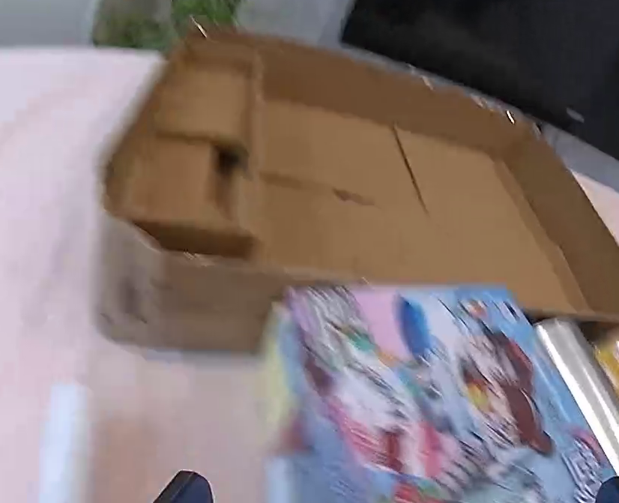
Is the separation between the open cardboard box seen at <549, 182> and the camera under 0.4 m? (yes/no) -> No.
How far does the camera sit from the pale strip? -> 0.200 m.
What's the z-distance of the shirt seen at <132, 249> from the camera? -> Shirt not found.
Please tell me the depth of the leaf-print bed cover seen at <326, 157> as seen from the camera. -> Not found.
